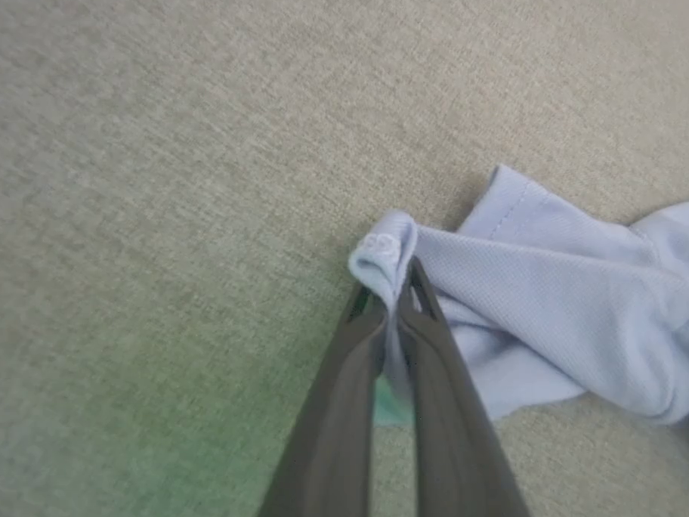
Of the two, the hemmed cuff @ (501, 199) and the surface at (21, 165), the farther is the hemmed cuff @ (501, 199).
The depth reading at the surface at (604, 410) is 5 in.
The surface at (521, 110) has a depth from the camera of 5 in.
